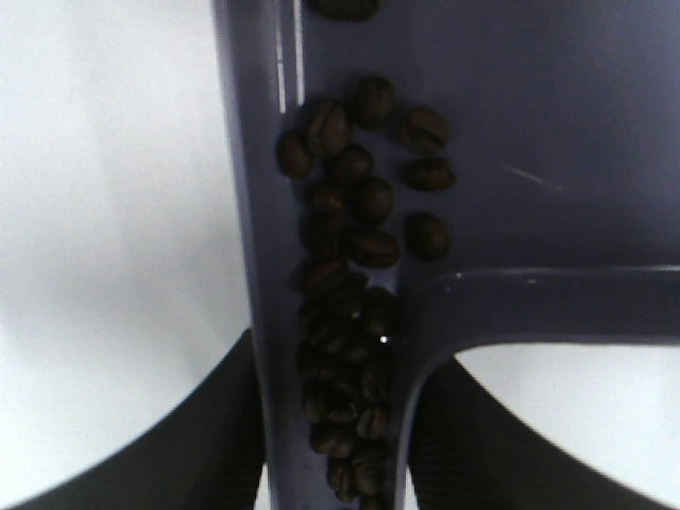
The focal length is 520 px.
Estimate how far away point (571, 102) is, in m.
0.103
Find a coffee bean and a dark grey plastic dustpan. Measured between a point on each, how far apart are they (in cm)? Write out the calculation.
Coffee bean: at (426, 234), depth ≈ 11.2 cm
Dark grey plastic dustpan: at (558, 92), depth ≈ 10.3 cm
Gap across the image ≈ 3.6 cm
Depth gap = 11.2 - 10.3 = 0.9 cm
Total distance = √(gap across the image² + depth gap²) = √(3.6² + 0.9²) = 3.7 cm
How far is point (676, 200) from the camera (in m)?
0.111
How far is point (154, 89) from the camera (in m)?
0.104
